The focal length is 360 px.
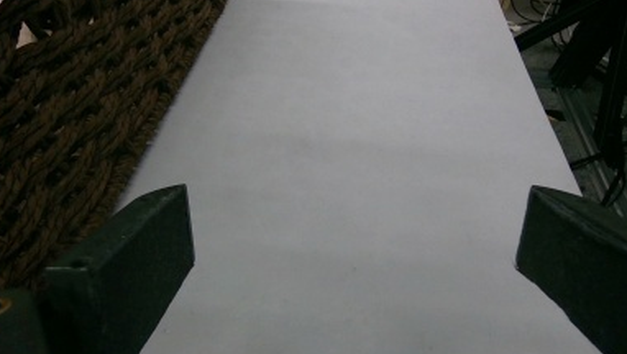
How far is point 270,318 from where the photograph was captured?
142 millimetres

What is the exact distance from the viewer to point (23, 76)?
11.8 centimetres

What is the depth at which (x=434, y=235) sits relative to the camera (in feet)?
0.55

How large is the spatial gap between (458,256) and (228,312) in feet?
0.34

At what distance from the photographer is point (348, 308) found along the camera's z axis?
145 mm

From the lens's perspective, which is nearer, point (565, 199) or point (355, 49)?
point (565, 199)

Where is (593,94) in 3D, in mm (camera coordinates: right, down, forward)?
(1127, -334, 1394)

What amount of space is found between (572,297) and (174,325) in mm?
131

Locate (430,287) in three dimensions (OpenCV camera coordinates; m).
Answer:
(0.050, 0.047, 0.151)

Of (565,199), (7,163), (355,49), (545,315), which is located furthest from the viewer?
(355,49)

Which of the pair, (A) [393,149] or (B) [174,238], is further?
(A) [393,149]

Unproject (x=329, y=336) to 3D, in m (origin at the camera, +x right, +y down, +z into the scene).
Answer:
(0.006, 0.062, 0.138)

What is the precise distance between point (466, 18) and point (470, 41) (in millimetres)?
35

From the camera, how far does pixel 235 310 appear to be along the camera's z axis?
5.67 inches

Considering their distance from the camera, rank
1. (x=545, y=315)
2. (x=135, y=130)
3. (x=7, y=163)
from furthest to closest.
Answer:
(x=135, y=130) > (x=545, y=315) > (x=7, y=163)

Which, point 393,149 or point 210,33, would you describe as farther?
point 210,33

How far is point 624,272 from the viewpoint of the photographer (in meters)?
0.06

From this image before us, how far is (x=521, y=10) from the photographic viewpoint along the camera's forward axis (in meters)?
1.56

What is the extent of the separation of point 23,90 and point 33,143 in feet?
0.06

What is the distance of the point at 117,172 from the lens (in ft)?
0.55

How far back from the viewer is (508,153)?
0.652 ft

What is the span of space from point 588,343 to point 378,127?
0.14 meters

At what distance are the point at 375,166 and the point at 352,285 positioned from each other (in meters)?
0.07
